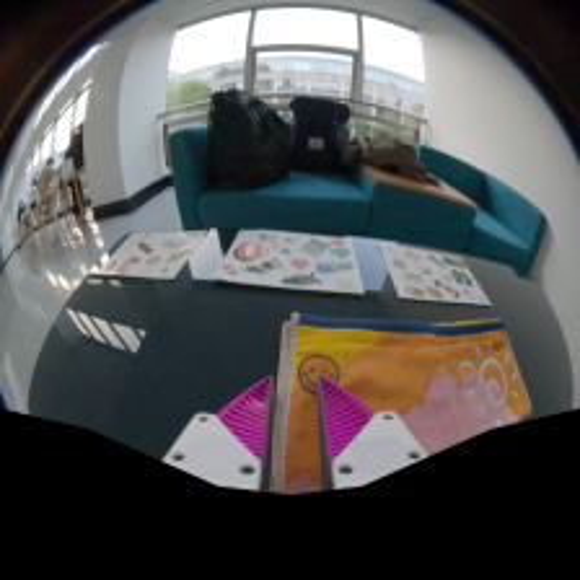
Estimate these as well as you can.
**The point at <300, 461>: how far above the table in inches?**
It's 0.6 in up.

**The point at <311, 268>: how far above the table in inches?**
It's 0.0 in up.

